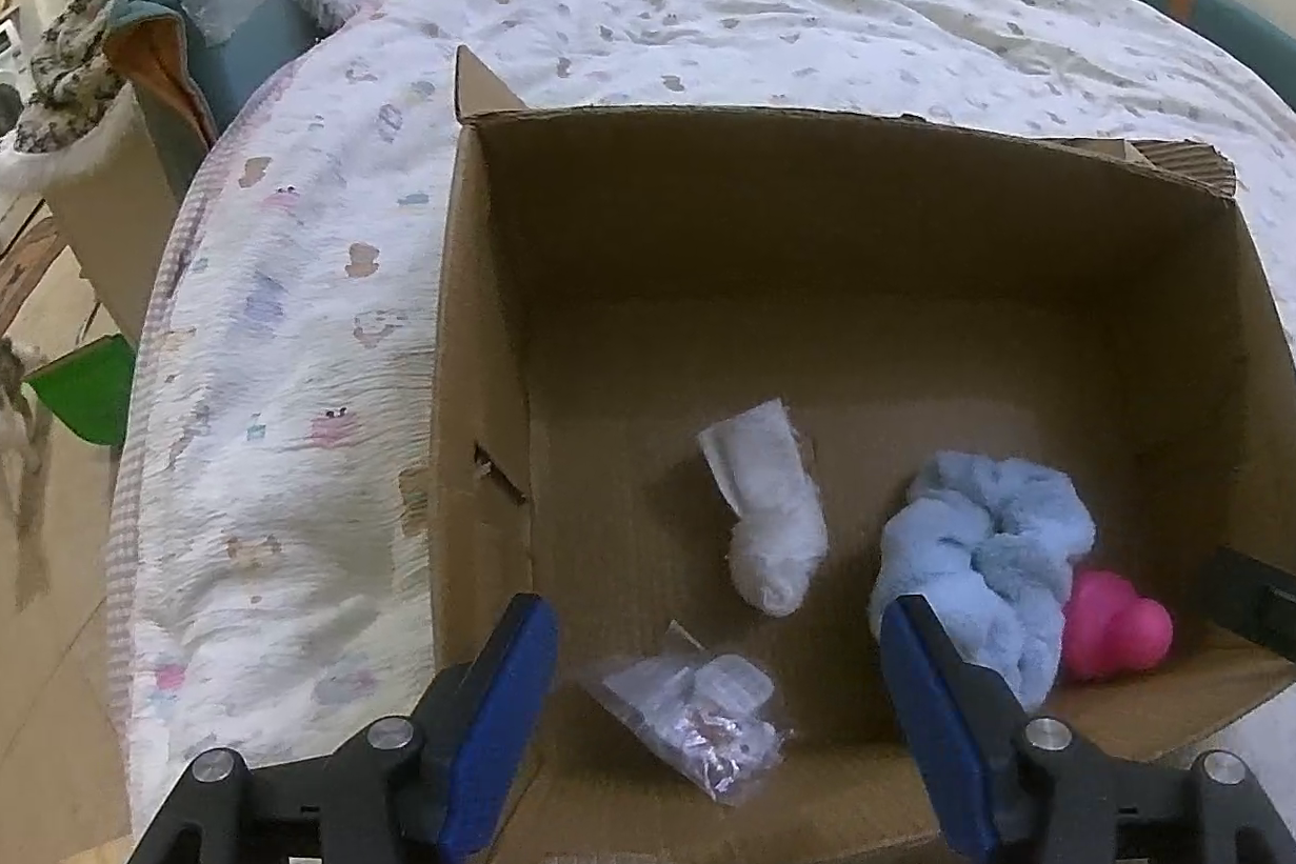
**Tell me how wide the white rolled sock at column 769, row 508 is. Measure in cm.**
2.8cm

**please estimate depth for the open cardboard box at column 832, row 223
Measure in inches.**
8.3in

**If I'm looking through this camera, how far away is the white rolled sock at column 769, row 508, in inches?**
8.3in

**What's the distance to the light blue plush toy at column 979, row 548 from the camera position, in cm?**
19.6cm

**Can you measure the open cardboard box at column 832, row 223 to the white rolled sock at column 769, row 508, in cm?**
9.9cm

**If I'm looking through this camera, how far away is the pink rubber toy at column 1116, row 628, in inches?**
8.2in

